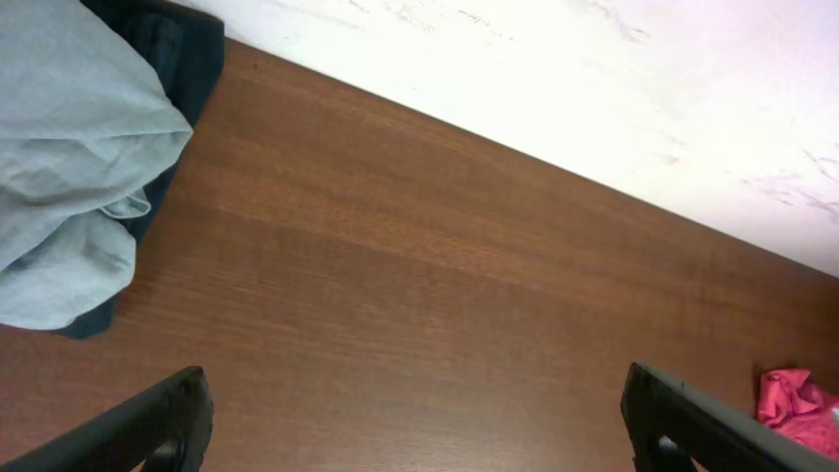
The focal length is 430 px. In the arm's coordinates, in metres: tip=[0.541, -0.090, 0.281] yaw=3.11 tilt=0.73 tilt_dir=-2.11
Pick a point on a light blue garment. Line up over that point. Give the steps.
Light blue garment: pixel (66, 171)
Spot straight below the gripper: (280, 327)
Offset right in the image ≈ -0.135 m
Offset up in the image ≈ 0.094 m
Image right, in the arm's axes = (cos(yaw), sin(yaw)) = (cos(3.11), sin(3.11)) = (-1.000, 0.032)
Image up, in the arm's axes = (-sin(yaw), cos(yaw)) = (-0.032, -1.000)
Move = offset right · image right + offset up · image up = -0.135 · (-1.000, 0.032) + 0.094 · (-0.032, -1.000) = (0.132, -0.098) m
Goal = tip + move = (0.541, -0.090) + (0.132, -0.098) = (0.673, -0.188) m
Distance to move = √(0.132² + (-0.098)²) = 0.164 m
Lined up before the move (within 0.02 m)? 0.164 ≥ 0.02, so no
